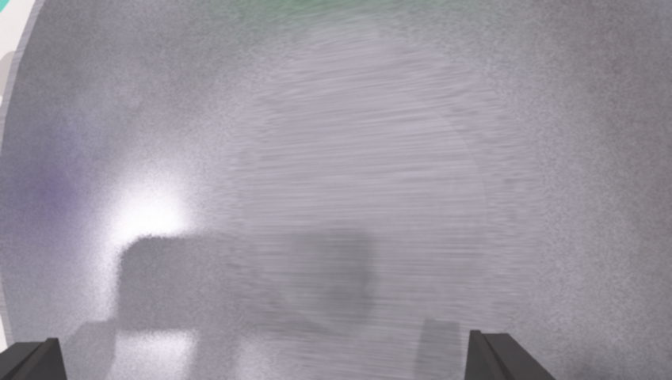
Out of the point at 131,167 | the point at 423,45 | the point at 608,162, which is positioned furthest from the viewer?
the point at 131,167

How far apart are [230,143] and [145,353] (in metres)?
0.067

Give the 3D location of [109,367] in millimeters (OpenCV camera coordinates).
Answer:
(-64, 50, 129)

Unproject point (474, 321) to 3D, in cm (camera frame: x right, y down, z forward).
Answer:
(3.5, 3.3, 11.6)

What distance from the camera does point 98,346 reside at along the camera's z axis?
13.0cm

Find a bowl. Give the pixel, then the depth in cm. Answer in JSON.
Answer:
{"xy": [339, 187], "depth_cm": 13.1}

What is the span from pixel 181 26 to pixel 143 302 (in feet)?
0.269

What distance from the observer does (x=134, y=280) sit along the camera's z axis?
0.457 ft

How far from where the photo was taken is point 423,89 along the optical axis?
0.397 ft

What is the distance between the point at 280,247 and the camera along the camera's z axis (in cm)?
13.8

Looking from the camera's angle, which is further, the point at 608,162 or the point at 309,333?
the point at 309,333

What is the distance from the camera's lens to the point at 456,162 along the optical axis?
0.388 ft

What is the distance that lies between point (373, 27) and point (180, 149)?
6.9cm

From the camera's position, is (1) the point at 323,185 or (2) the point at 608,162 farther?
(1) the point at 323,185

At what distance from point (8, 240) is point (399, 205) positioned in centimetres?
10.4

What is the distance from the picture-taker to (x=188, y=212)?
14.5cm

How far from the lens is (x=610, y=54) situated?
0.301 ft

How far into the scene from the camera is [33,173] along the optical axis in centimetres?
12.6
